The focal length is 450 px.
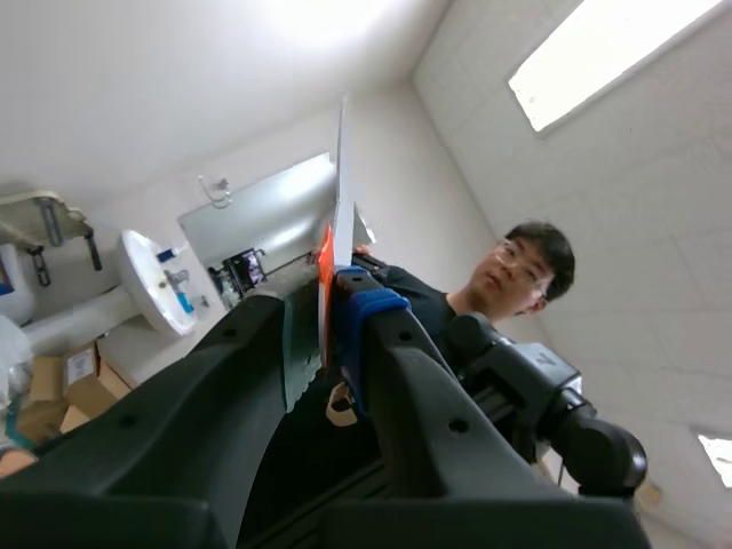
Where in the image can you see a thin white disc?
(341, 195)

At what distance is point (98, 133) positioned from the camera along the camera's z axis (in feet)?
5.593

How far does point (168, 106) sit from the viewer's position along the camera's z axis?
1.762m

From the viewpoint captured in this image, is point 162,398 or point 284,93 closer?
point 162,398

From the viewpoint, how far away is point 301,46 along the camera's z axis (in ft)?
5.876

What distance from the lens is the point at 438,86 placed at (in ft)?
7.840

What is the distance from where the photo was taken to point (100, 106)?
1570 millimetres

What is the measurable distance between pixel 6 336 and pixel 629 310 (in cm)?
261.1

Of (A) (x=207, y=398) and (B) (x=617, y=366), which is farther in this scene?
(B) (x=617, y=366)

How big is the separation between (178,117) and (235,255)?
90.8 cm

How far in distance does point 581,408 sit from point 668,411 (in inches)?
68.61

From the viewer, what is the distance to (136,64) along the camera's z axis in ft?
4.788

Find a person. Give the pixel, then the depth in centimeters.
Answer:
(520,269), 96.0 centimeters

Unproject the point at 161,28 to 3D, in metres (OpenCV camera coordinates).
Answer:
(-0.651, -0.751, 1.360)

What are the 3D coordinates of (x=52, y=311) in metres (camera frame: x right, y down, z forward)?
(-1.566, 0.195, 2.154)

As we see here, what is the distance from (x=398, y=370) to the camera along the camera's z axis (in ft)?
0.260

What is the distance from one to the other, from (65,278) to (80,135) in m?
0.874

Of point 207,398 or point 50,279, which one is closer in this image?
point 207,398

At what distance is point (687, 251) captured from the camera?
151.6 cm
